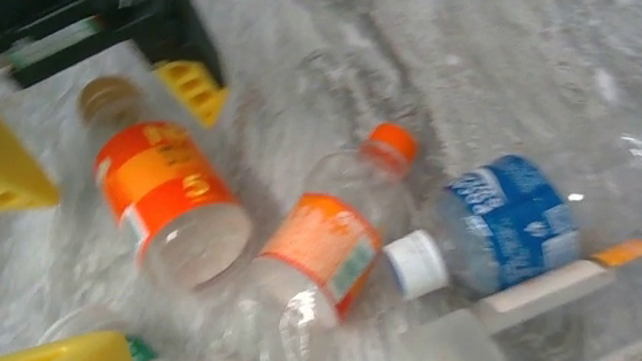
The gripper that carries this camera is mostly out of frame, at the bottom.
The separation between the fingertips and the white cap at (416, 259) measures 163 millimeters.
